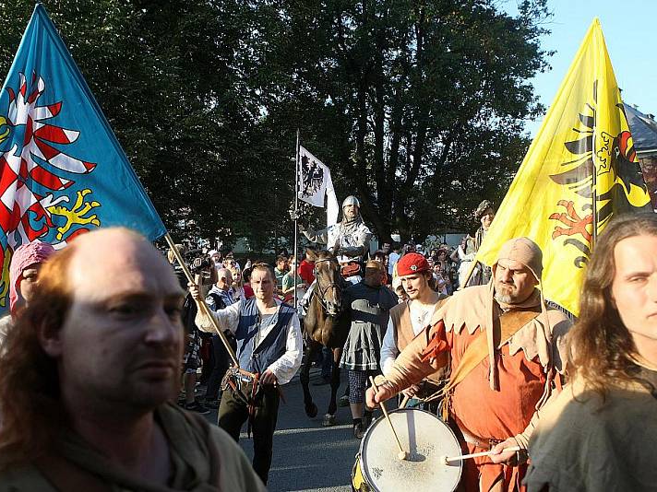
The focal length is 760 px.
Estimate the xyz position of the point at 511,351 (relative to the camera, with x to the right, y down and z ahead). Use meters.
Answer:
(0.90, 0.52, 3.75)

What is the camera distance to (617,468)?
2109 mm

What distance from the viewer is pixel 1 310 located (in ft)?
14.1

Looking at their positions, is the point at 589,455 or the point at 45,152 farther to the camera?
the point at 45,152

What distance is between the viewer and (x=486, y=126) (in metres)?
29.5

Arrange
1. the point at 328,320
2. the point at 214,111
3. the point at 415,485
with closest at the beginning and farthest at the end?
the point at 415,485, the point at 328,320, the point at 214,111

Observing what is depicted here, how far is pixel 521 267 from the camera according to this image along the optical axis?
3866mm

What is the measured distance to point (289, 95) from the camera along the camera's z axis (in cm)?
2588

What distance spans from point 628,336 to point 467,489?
1.97 meters

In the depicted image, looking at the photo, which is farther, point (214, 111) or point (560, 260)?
point (214, 111)

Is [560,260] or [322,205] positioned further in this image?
[322,205]

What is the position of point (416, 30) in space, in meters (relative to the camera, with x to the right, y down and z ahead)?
(3.29, -8.03, 28.44)

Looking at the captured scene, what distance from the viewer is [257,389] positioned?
18.3 feet

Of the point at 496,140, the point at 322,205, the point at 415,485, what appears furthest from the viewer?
the point at 496,140

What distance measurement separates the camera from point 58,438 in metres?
1.46

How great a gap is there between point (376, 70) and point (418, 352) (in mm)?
25672

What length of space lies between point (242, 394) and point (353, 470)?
1352 millimetres

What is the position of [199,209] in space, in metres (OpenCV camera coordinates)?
(-3.73, -1.06, 22.13)

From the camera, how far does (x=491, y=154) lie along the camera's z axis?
29345 mm

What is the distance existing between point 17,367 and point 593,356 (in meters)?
1.60

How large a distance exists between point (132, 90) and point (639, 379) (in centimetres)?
1656

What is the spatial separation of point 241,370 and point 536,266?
2.61 metres

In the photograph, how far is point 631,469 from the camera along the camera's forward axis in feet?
6.96
